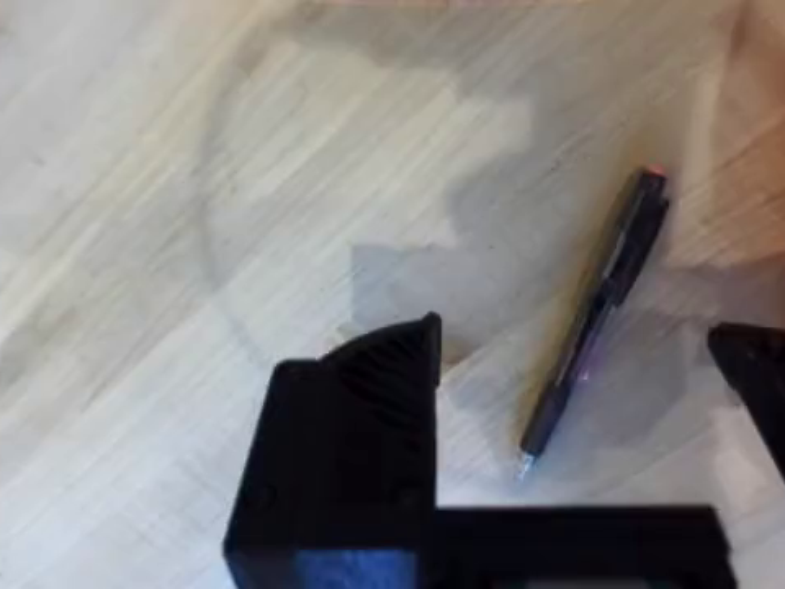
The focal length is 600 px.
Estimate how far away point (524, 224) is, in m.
0.242
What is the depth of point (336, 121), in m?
0.237
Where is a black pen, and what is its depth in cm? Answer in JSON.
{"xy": [596, 321], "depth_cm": 24.4}
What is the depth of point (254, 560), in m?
0.100
